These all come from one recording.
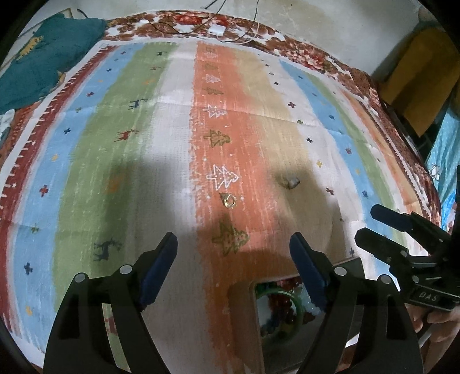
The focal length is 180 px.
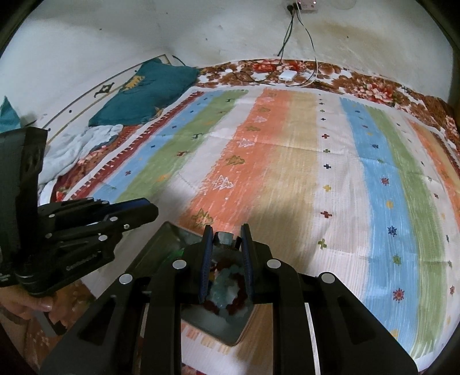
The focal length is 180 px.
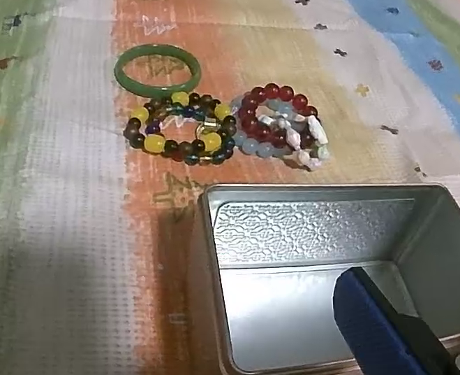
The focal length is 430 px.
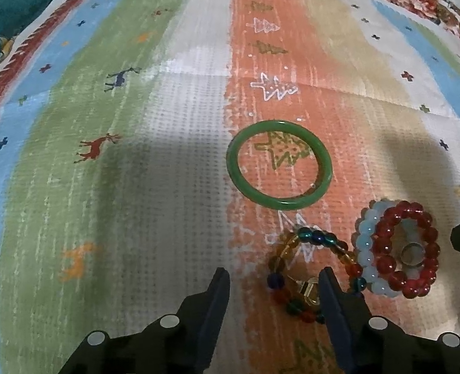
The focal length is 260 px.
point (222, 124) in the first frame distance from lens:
0.281 meters
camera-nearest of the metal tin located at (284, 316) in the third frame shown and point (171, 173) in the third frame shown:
The metal tin located at (284, 316) in the third frame shown
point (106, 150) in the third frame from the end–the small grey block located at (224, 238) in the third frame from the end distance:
0.633 meters
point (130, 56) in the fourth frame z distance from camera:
0.228 meters
